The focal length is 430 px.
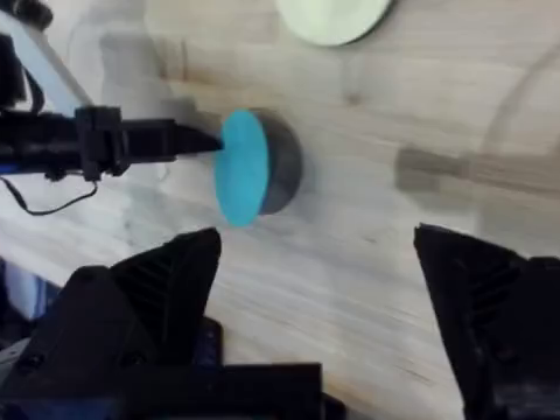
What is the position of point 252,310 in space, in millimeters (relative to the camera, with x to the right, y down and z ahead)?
(-31, 119, 508)

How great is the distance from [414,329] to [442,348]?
29mm

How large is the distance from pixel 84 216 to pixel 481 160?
550mm

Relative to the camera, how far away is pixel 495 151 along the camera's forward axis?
12.46 inches

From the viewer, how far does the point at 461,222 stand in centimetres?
34.5

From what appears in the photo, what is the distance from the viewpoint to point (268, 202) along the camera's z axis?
421 mm

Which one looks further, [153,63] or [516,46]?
[153,63]

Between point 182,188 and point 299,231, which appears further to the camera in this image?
point 182,188

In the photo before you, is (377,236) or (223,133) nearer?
(377,236)

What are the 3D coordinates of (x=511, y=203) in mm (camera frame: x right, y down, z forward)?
(180, -5, 319)

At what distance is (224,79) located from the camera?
1.455 feet

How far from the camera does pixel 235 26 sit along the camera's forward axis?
16.53 inches

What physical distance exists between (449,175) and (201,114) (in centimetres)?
27.1

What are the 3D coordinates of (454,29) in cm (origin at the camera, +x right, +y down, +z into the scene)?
(13.2, -13.7, 31.2)

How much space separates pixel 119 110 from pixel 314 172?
0.191m

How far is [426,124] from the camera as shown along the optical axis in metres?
0.341

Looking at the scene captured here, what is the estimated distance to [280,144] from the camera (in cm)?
42.6

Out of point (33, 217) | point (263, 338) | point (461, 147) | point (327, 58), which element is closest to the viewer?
point (461, 147)

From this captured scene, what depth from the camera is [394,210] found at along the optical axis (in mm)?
375

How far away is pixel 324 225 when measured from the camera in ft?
1.381

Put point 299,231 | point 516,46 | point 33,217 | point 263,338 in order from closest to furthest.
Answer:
point 516,46, point 299,231, point 263,338, point 33,217

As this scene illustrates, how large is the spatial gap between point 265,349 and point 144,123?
29.0cm
